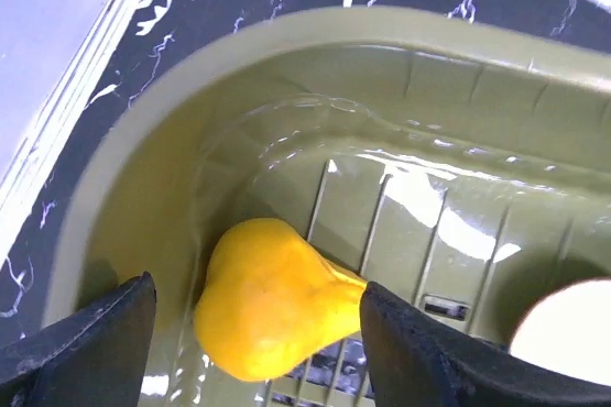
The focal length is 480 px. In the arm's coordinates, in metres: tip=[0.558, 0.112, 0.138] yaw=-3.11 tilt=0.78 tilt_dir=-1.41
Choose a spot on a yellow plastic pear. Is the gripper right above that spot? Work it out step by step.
Yellow plastic pear: pixel (277, 305)
Spot straight below the gripper: (273, 262)
Error right in the image ≈ 0.002 m
Error up in the image ≈ -0.017 m
Image right, in the arm's axes = (cos(yaw), sin(yaw)) = (cos(-3.11), sin(-3.11)) = (-1.000, -0.032)
Image up, in the arm's axes = (-sin(yaw), cos(yaw)) = (0.032, -1.000)
Move = error right × image right + error up × image up = 0.002 × (-1.000, -0.032) + (-0.017) × (0.032, -1.000) = (-0.003, 0.017) m
Target = tip + move = (0.558, 0.112) + (-0.003, 0.017) = (0.555, 0.129) m
Length of the move = √((-0.003)² + 0.017²) = 0.017 m
Lined up (within 0.02 m)? 0.017 < 0.02, so yes
